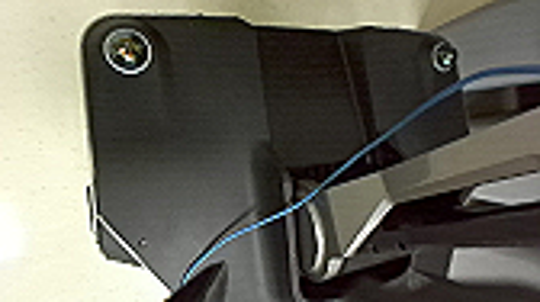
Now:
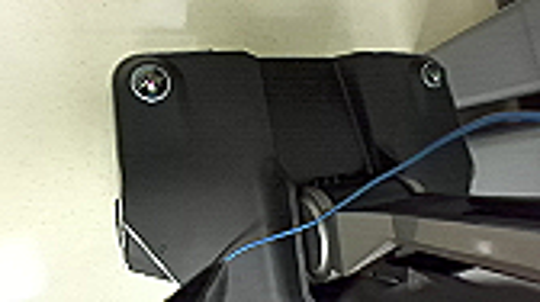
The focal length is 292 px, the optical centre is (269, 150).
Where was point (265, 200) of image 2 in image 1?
[256, 190]
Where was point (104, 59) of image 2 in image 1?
[76, 15]
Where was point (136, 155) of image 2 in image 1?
[110, 135]
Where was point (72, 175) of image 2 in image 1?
[42, 148]
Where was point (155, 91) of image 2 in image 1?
[133, 61]
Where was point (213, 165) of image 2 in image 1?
[200, 149]
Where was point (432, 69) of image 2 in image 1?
[443, 51]
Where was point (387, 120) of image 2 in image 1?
[391, 104]
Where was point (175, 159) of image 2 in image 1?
[155, 140]
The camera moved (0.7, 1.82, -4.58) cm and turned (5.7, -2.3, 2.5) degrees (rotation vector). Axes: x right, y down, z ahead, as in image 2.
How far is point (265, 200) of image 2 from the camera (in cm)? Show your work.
Match in image 1: (256, 190)
Lens distortion: small
Without the rotation = (256, 190) rotated by (-5.7, 2.3, -2.5) degrees = (270, 220)
Shift in y = 220 − 200 = 20 px
Pixels from centre = 220 − 150 = 70 px
Depth = (focal length × move down − pixels from centre × move ahead) ÷ shift = (292 × 1.82 − 70 × (-4.58)) ÷ 20 = (531.44 − (-320.6)) ÷ 20 = 852.04 ÷ 20 = 42.6 cm
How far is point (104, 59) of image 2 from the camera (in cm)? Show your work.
Match in image 1: (76, 15)
Lens distortion: small
Without the rotation = (76, 15) rotated by (-5.7, 2.3, -2.5) degrees = (95, 59)
Shift in x = 95 − 104 = -9 px, too small to triangulate
Depth by eye ≈ 66.8 cm
